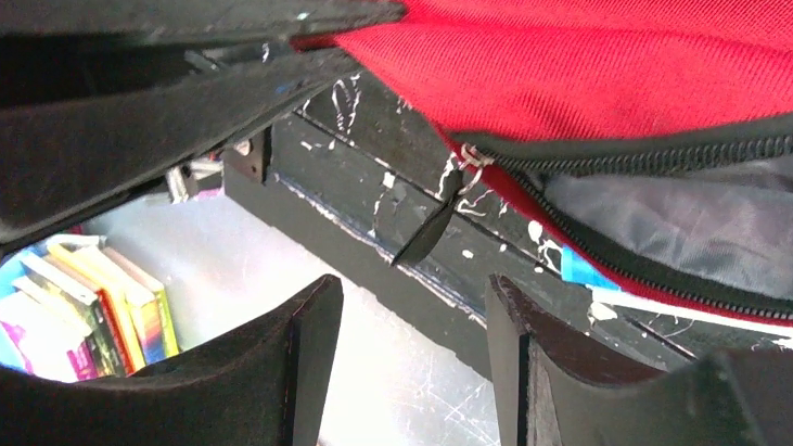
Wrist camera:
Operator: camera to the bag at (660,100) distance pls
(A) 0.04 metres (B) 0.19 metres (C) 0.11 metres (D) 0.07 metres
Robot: (C)
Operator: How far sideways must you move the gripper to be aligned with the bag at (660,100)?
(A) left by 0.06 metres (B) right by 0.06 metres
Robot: (B)
